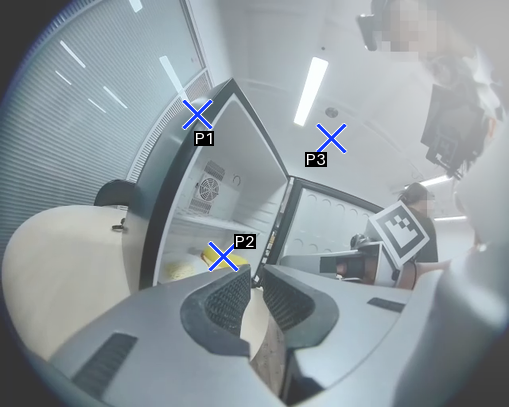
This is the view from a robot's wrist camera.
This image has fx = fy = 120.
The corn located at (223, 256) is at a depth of 35.3 centimeters.
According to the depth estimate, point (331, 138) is 265.6 centimeters from the camera.
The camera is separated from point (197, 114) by 15.1 centimeters.
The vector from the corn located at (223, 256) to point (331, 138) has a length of 367.0 centimeters.
